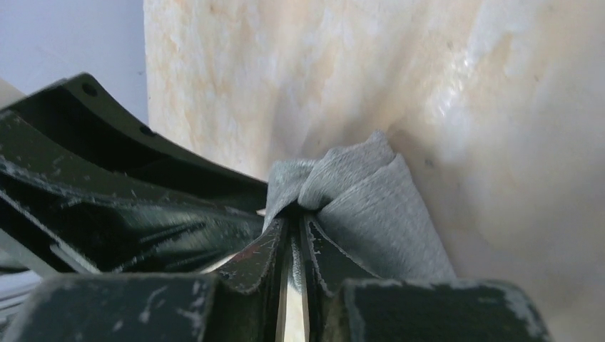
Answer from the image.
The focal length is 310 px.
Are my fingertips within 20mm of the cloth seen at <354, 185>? nope
